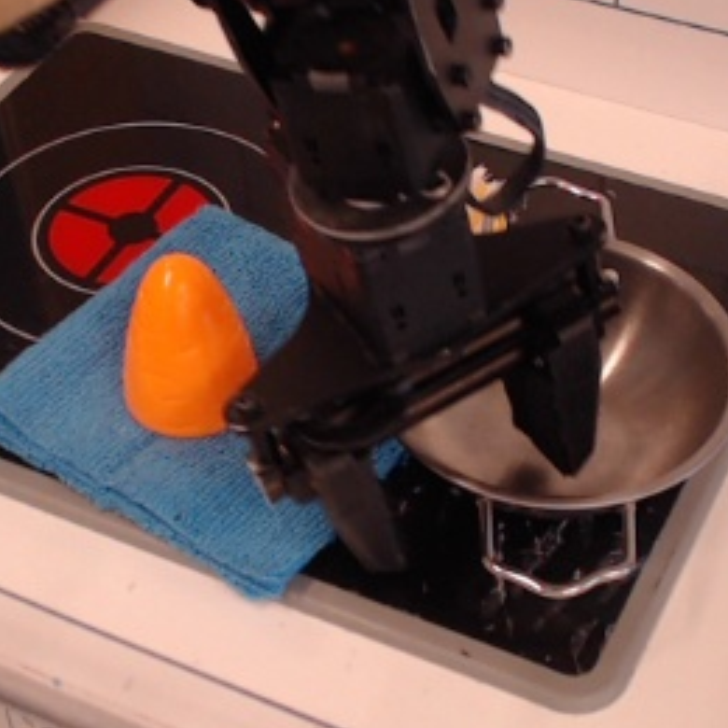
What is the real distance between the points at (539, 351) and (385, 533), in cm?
5.9
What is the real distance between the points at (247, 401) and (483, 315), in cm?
5.8
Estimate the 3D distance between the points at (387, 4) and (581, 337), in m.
0.102
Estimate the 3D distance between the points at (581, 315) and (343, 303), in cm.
5.9
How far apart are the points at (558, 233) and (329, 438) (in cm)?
7.5
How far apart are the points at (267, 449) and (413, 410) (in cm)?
3.8
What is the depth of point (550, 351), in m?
0.413
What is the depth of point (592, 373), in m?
0.424
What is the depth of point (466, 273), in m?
0.387
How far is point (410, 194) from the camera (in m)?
0.359
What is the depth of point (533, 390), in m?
0.440
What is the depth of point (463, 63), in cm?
35.0
